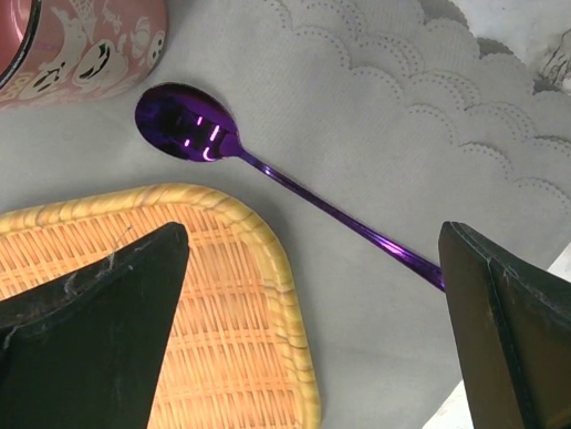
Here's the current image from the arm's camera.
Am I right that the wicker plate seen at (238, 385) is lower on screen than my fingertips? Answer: Yes.
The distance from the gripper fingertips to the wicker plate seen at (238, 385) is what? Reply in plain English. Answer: It measures 18.6 centimetres.
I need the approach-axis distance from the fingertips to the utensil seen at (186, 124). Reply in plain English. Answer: Approx. 9.3 centimetres.
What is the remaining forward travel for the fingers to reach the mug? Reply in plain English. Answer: Close to 13.7 centimetres.
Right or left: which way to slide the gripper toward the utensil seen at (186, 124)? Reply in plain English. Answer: Pretty sure it's left.
